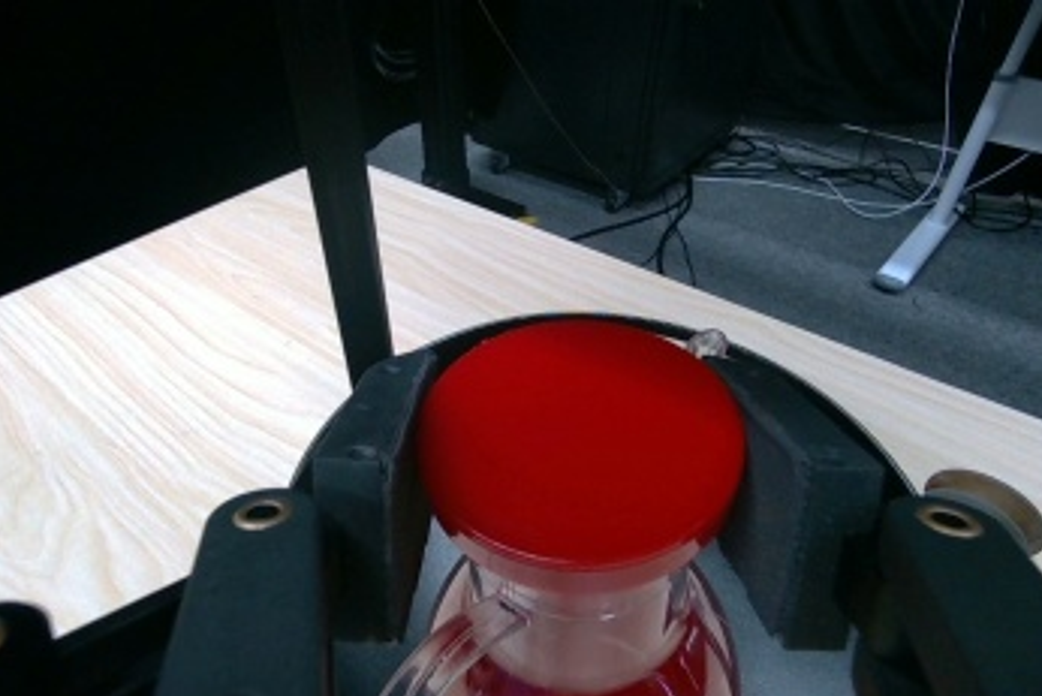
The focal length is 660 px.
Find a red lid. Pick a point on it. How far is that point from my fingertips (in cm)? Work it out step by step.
Where the fingertips would meet: at (559, 399), depth ≈ 11.2 cm
Red lid: at (582, 432), depth ≈ 8.2 cm
Ahead = object depth - fingertip depth = 8.2 - 11.2 = -3.0 cm
Right of the fingertips ≈ 0.0 cm
Down from the fingertips ≈ 0.2 cm
Total distance = √(ahead² + right² + down²) = √((-3.0)² + 0.0² + 0.2²) = 3.0 cm
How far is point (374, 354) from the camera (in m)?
0.299
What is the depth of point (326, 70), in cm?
21.3
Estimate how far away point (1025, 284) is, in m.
1.565
